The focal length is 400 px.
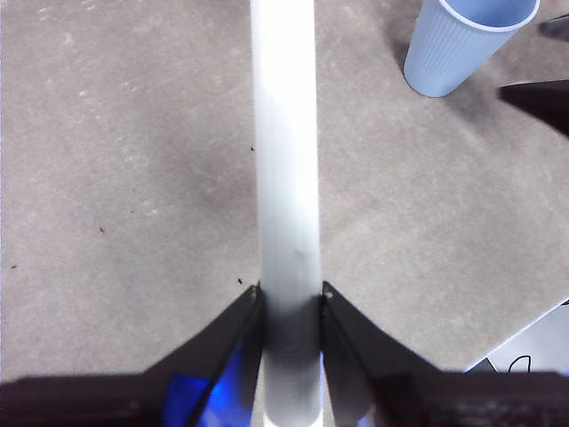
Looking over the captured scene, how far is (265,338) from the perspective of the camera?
11.9cm

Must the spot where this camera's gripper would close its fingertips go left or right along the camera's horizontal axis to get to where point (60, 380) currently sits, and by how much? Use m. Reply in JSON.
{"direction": "left", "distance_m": 0.032}

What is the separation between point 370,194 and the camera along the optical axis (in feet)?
1.207

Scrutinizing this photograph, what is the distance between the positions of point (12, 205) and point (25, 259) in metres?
0.050

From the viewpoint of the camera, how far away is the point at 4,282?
32.7cm

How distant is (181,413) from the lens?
0.203ft

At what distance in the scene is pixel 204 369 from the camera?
0.261 feet

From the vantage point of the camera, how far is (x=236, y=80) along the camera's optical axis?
0.397 meters

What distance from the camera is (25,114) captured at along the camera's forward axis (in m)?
0.375

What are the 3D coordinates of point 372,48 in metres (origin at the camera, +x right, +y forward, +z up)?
(0.084, 0.419, 0.171)

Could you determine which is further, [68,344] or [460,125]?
[460,125]

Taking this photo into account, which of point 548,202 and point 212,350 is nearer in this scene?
point 212,350

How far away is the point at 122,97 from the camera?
38.6cm

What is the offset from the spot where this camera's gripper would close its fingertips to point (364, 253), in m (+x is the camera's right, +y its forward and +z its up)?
(0.063, 0.218, -0.007)

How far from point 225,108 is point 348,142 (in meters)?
0.122

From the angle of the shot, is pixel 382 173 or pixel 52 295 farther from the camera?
pixel 382 173

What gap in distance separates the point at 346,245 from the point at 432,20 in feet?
0.636

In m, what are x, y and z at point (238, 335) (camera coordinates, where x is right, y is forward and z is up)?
(-0.012, 0.095, -0.029)

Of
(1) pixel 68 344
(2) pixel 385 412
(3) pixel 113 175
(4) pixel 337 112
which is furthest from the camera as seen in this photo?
(4) pixel 337 112

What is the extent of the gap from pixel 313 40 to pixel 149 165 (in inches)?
11.20

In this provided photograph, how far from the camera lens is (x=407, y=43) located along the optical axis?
0.423m

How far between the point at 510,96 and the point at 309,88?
26.9cm

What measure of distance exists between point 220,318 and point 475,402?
0.066 meters

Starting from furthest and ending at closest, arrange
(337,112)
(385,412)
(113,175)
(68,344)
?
(337,112) > (113,175) > (68,344) > (385,412)

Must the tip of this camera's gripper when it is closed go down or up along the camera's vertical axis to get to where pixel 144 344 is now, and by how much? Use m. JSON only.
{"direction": "down", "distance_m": 0.076}

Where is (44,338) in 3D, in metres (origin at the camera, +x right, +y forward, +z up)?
(-0.192, 0.316, -0.097)

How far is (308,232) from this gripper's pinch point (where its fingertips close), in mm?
28
